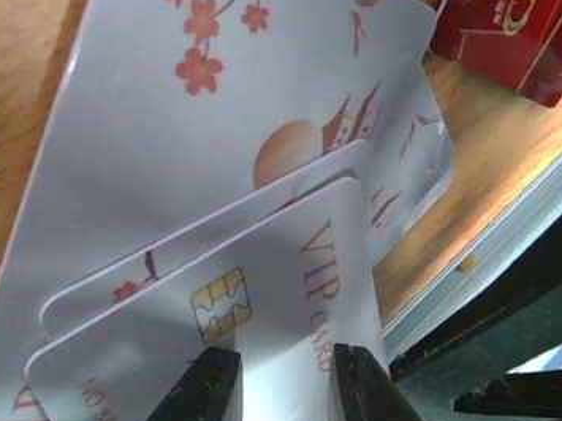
In this photo, the way the white VIP card at column 238, row 53 must go, left or right, to reach the red card at column 512, row 22 is right.
the depth move for the white VIP card at column 238, row 53 to reach the red card at column 512, row 22, relative to the camera, is farther
